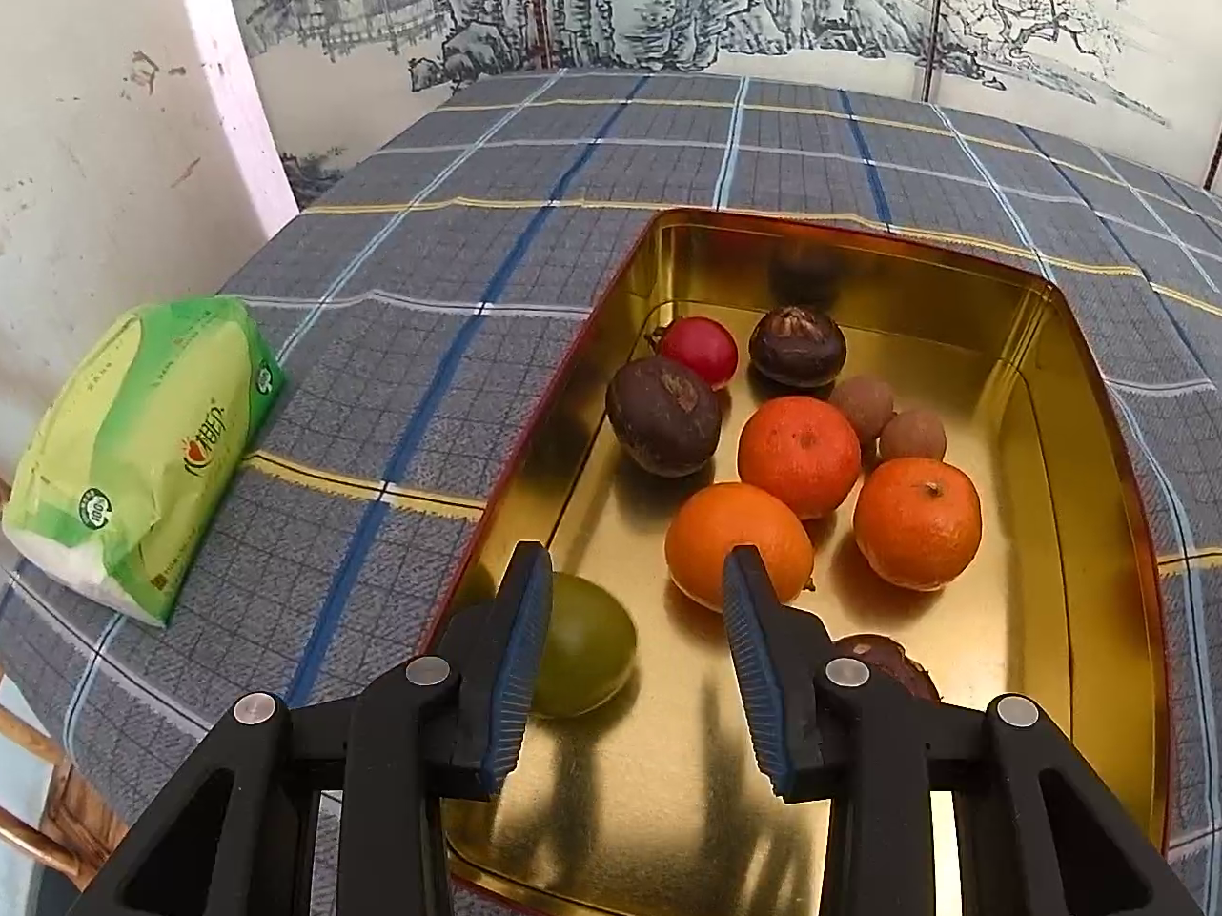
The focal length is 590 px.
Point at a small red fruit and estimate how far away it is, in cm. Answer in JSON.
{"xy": [700, 352], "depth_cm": 20.7}
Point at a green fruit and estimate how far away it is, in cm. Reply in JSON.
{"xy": [589, 658], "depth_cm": 13.2}
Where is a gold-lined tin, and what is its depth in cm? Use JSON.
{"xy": [1098, 487], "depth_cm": 14.5}
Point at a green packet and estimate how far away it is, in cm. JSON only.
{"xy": [144, 449], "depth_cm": 15.7}
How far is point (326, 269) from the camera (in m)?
0.315
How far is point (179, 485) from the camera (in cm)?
16.6
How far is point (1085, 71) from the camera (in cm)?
49.5
